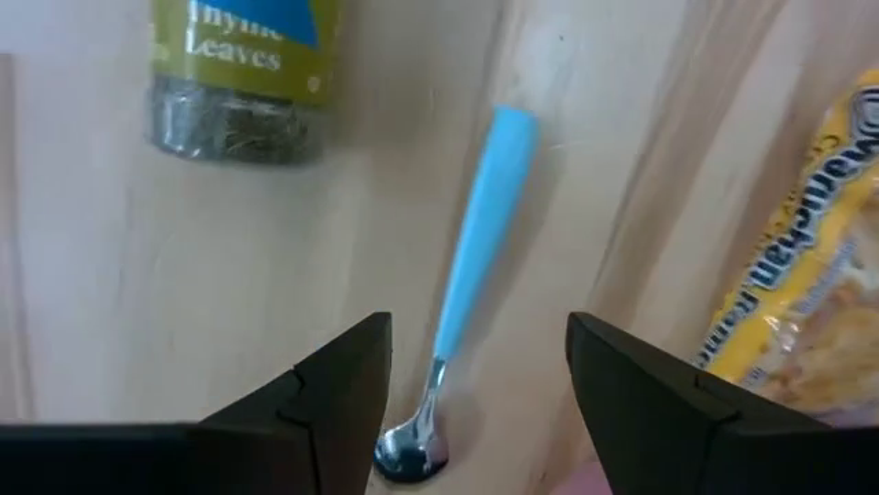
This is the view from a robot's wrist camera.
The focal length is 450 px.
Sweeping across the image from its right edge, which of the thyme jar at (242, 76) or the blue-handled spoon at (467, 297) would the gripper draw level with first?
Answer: The blue-handled spoon
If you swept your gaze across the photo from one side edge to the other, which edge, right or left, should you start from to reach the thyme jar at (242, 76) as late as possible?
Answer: Right
